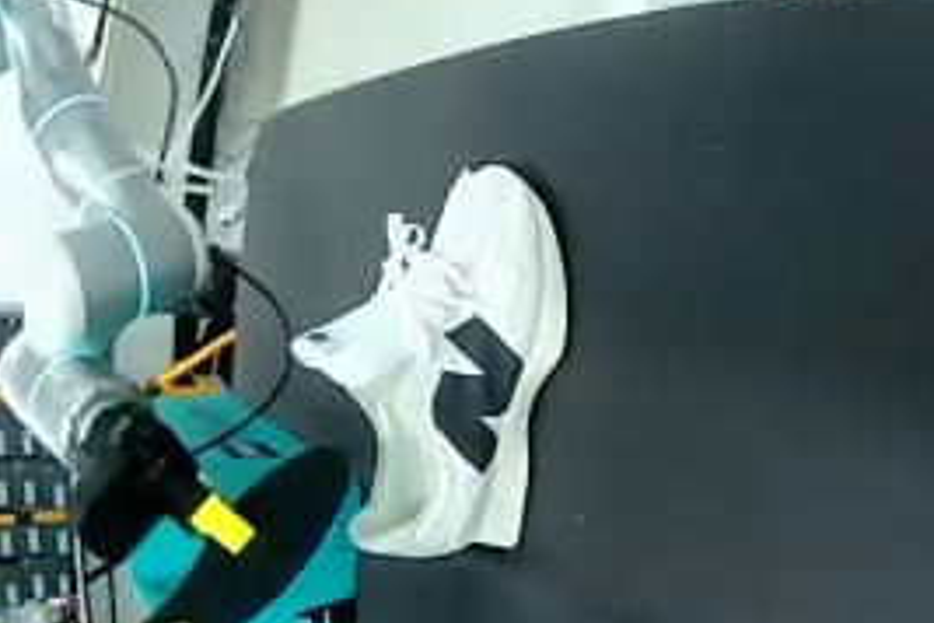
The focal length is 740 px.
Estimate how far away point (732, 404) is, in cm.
40.9
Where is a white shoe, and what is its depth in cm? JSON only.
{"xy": [456, 341], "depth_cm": 49.8}
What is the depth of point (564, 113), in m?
0.51
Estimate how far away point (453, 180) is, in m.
0.61
